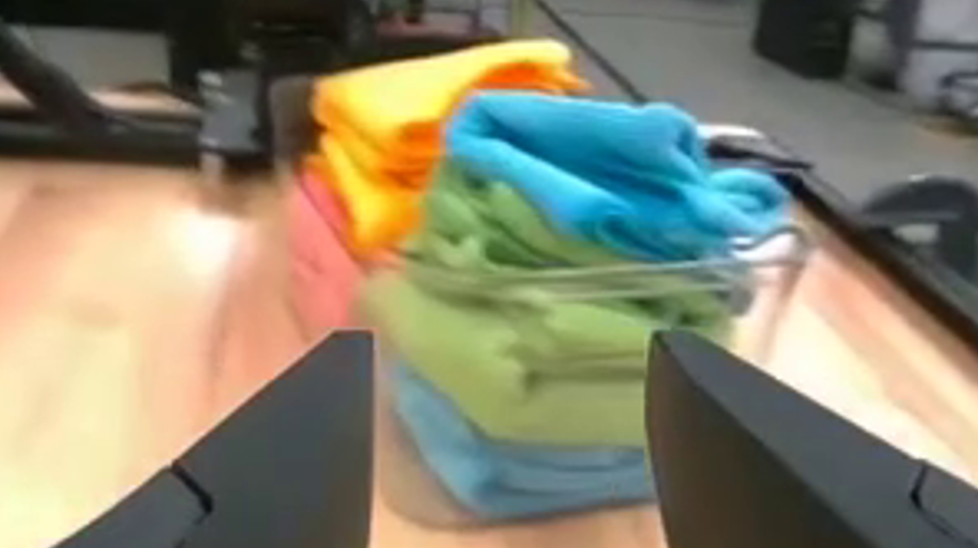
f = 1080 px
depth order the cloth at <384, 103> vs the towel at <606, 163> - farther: the cloth
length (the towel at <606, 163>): 12.9cm
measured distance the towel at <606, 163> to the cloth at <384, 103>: 12.7cm
